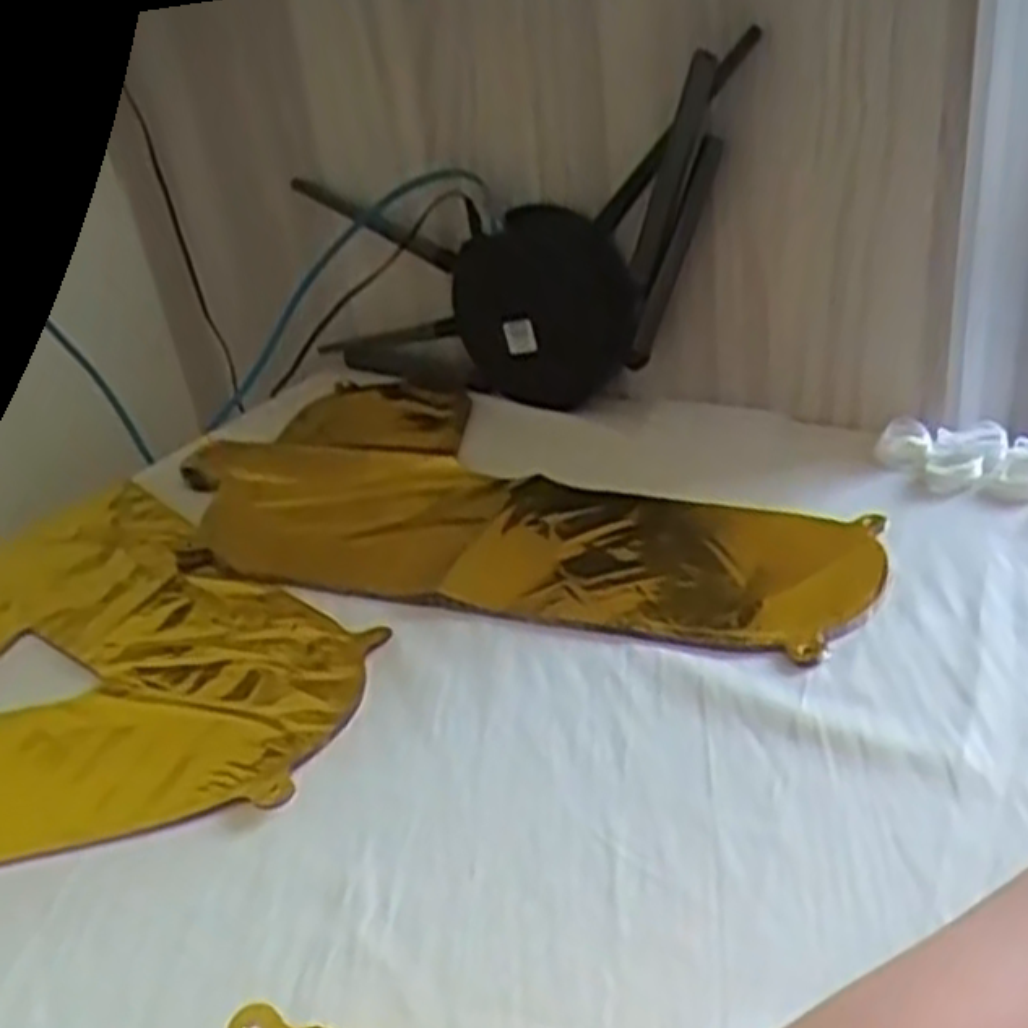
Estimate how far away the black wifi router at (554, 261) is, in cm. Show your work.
Endpoints: (293, 190), (762, 30)
Physical span ≈ 29.4 cm
Apparent span = √((762 - 293)² + (190 - 30)²) = 496 px
Focal length ≈ 1170 px
Distance from the camera = focal length · physical span / apparent span = 1170 · 29.4 / 496 = 69.4 cm
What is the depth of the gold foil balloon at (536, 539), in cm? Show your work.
Endpoints: (181, 466), (887, 571)
Physical span ≈ 38.7 cm
Apparent span = √((887 - 181)² + (571 - 466)²) = 714 px
Distance from the camera = focal length · physical span / apparent span = 1170 · 38.7 / 714 = 63.4 cm
